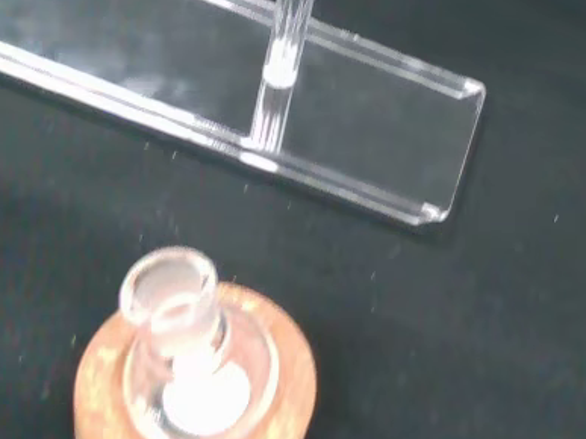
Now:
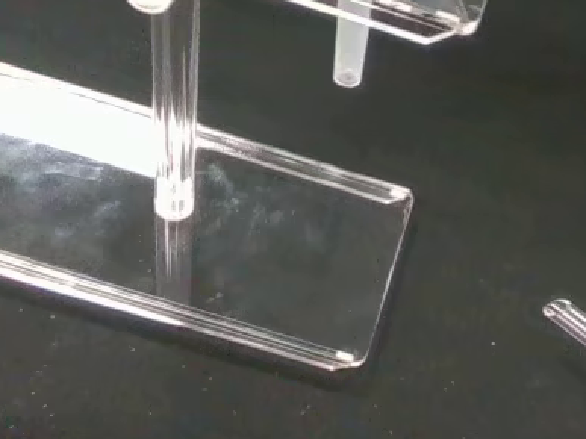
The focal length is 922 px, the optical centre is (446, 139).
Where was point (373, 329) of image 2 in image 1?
[453, 193]
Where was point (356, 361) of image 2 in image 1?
[439, 215]
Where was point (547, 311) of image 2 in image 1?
out of view
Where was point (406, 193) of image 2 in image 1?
[478, 87]
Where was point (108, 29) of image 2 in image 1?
out of view
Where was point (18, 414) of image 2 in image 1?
[148, 226]
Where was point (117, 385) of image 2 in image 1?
[232, 213]
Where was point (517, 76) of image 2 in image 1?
[572, 7]
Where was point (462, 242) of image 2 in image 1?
[527, 135]
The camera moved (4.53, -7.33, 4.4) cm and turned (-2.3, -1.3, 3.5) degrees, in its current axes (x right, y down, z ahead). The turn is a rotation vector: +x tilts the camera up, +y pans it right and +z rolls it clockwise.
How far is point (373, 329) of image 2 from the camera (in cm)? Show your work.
Same point in image 1: (453, 193)
Lens distortion: small
Without the rotation = (453, 193) rotated by (2.3, 1.3, -3.5) degrees = (476, 155)
Shift in y = 155 - 329 = -174 px
Pixels from centre = 155 - 139 = 16 px
Depth = (focal length × move down - pixels from centre × move ahead) / shift = (922 × (-7.33) - 16 × 4.4) / (-174) = (-6758.26 - 70.4) / (-174) = -6828.66 / (-174) = 39.2 cm
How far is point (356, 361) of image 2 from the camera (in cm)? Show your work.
Same point in image 1: (439, 215)
Lens distortion: small
Without the rotation = (439, 215) rotated by (2.3, 1.3, -3.5) degrees = (463, 178)
Shift in y = 178 - 361 = -183 px
Pixels from centre = 178 - 139 = 39 px
Depth = (focal length × move down - pixels from centre × move ahead) / shift = (922 × (-7.33) - 39 × 4.4) / (-183) = (-6758.26 - 171.6) / (-183) = -6929.86 / (-183) = 37.9 cm
